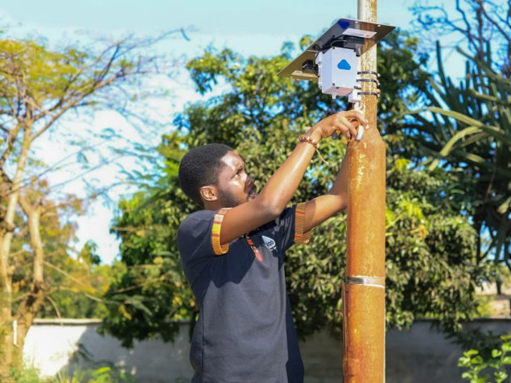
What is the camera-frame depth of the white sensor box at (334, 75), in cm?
229.1
